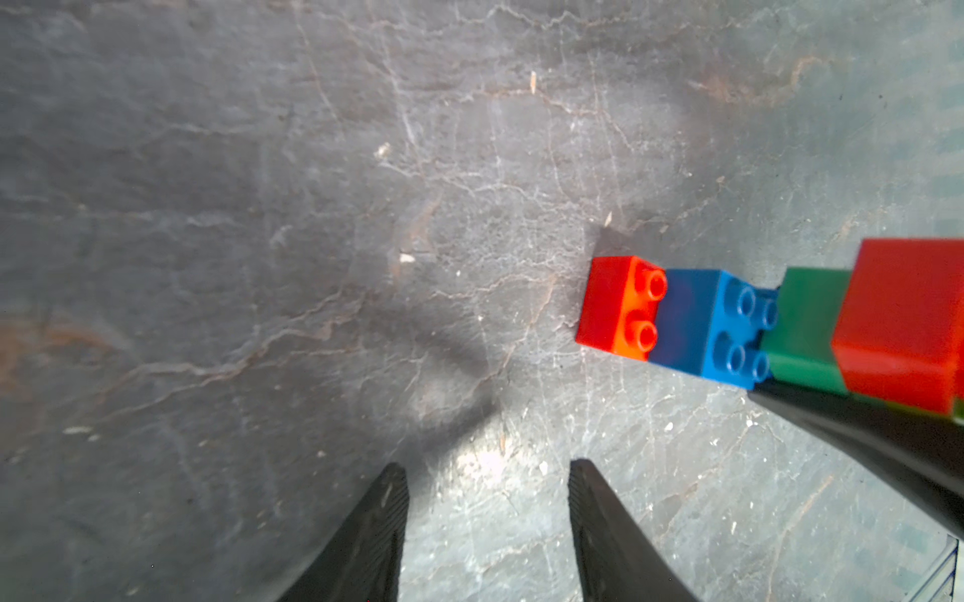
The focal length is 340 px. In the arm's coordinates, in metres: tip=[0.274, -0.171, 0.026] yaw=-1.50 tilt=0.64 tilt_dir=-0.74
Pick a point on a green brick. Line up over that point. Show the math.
Green brick: pixel (795, 345)
Going straight down, the gripper lands at: (462, 459)
Offset right in the picture ~ 0.090 m
Offset up in the picture ~ 0.034 m
Picture right, in the arm's axes = (cos(yaw), sin(yaw)) = (cos(-1.50), sin(-1.50)) = (0.071, -0.997)
Picture up, in the arm's axes = (-sin(yaw), cos(yaw)) = (0.997, 0.071)
Move = offset right * picture right + offset up * picture up = 0.090 * (0.071, -0.997) + 0.034 * (0.997, 0.071) = (0.040, -0.087) m
Goal = tip + move = (0.274, -0.171) + (0.040, -0.087) = (0.314, -0.258) m
Distance to move = sqrt(0.040**2 + (-0.087)**2) = 0.096 m
Lined up already (within 0.02 m)? 0.096 >= 0.02, so no
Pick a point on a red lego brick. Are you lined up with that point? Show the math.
Red lego brick: pixel (627, 283)
Going straight down, the gripper lands at: (462, 459)
Offset right in the picture ~ 0.051 m
Offset up in the picture ~ 0.053 m
Picture right, in the arm's axes = (cos(yaw), sin(yaw)) = (cos(-1.50), sin(-1.50)) = (0.071, -0.997)
Picture up, in the arm's axes = (-sin(yaw), cos(yaw)) = (0.997, 0.071)
Move = offset right * picture right + offset up * picture up = 0.051 * (0.071, -0.997) + 0.053 * (0.997, 0.071) = (0.056, -0.047) m
Goal = tip + move = (0.274, -0.171) + (0.056, -0.047) = (0.330, -0.218) m
Distance to move = sqrt(0.056**2 + (-0.047)**2) = 0.073 m
Lined up (within 0.02 m)? 0.073 >= 0.02, so no
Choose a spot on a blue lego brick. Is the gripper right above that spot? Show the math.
Blue lego brick: pixel (714, 316)
Going straight down, the gripper lands at: (462, 459)
Offset right in the picture ~ 0.065 m
Offset up in the picture ~ 0.042 m
Picture right, in the arm's axes = (cos(yaw), sin(yaw)) = (cos(-1.50), sin(-1.50)) = (0.071, -0.997)
Picture up, in the arm's axes = (-sin(yaw), cos(yaw)) = (0.997, 0.071)
Move = offset right * picture right + offset up * picture up = 0.065 * (0.071, -0.997) + 0.042 * (0.997, 0.071) = (0.046, -0.062) m
Goal = tip + move = (0.274, -0.171) + (0.046, -0.062) = (0.320, -0.233) m
Distance to move = sqrt(0.046**2 + (-0.062)**2) = 0.077 m
Lined up (within 0.02 m)? 0.077 >= 0.02, so no
